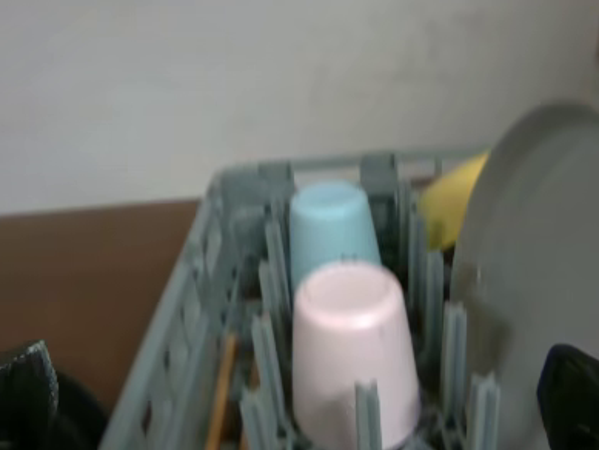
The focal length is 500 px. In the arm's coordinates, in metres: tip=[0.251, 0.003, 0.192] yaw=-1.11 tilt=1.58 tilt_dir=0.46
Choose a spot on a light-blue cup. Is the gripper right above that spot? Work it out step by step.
Light-blue cup: at (333, 233)
Spot straight below the gripper: below the picture
Error right in the picture ≈ 0.015 m
Error up in the picture ≈ 0.231 m
Picture right, in the arm's axes = (cos(yaw), sin(yaw)) = (cos(-1.11), sin(-1.11)) = (0.445, -0.896)
Picture up, in the arm's axes = (-sin(yaw), cos(yaw)) = (0.896, 0.445)
Move = error right × picture right + error up × picture up = 0.015 × (0.445, -0.896) + 0.231 × (0.896, 0.445) = (0.214, 0.089) m
Target = tip + move = (0.251, 0.003) + (0.214, 0.089) = (0.465, 0.092) m
Distance to move = √(0.214² + 0.089²) = 0.232 m
Lined up (within 0.02 m)? 0.232 ≥ 0.02, so no
